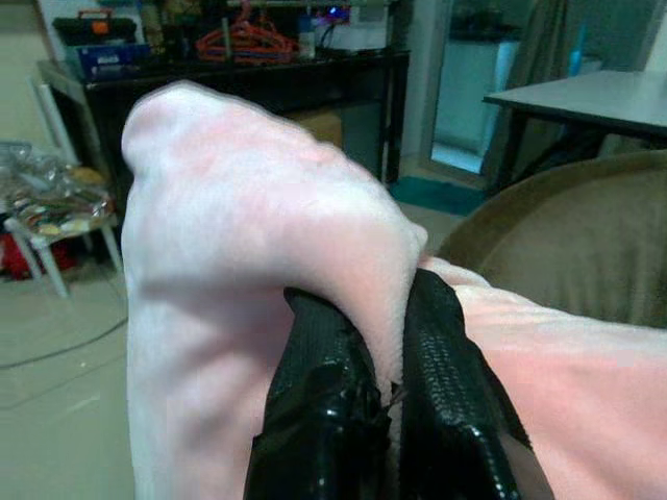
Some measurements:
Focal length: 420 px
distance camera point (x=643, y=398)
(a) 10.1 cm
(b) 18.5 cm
(a) 10.1 cm

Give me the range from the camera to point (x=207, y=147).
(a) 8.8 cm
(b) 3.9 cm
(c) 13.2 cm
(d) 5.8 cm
(c) 13.2 cm

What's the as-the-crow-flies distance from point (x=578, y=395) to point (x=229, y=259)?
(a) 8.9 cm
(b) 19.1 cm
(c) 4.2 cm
(a) 8.9 cm

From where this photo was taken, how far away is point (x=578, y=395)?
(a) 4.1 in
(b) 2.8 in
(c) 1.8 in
(a) 4.1 in

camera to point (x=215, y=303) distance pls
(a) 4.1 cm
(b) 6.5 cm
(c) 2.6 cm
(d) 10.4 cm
(d) 10.4 cm

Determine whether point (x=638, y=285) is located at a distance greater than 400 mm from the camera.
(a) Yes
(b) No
(a) Yes

